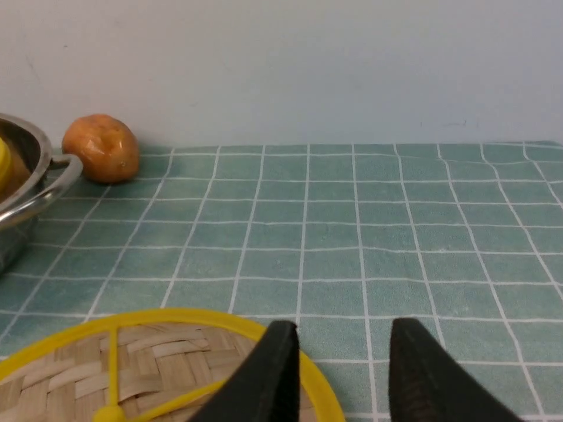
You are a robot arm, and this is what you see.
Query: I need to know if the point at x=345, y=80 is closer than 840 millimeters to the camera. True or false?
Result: True
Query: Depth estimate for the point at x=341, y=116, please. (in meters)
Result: 0.550 meters
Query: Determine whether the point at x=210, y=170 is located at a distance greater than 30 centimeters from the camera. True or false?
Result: True
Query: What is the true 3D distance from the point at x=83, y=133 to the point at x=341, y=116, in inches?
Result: 9.6 inches
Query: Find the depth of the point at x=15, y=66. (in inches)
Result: 21.4 inches
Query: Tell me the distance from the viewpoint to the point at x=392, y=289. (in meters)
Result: 0.362 meters
